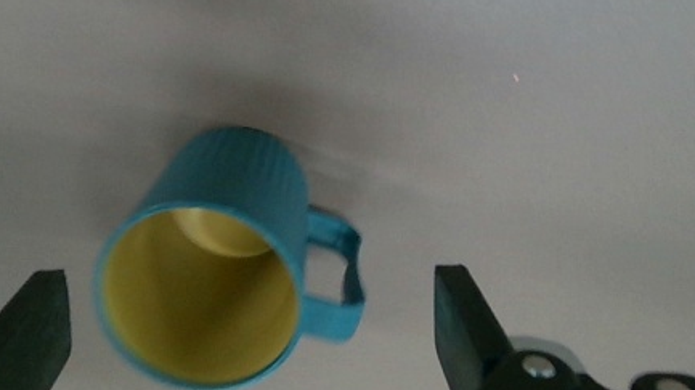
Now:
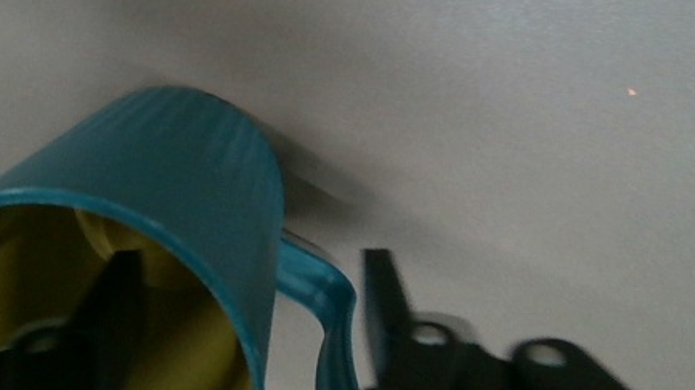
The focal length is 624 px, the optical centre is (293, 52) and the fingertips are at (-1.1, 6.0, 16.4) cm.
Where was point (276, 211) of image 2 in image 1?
[303, 192]
